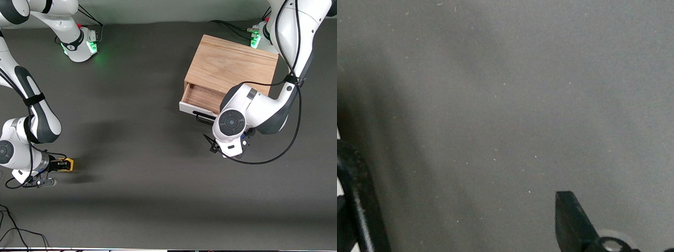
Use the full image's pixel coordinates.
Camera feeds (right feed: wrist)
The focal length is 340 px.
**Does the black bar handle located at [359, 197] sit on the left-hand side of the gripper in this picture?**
Yes.

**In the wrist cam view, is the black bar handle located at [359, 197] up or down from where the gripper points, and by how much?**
Up: 2.2 cm.

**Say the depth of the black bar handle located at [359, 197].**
Approximately 13.2 cm.

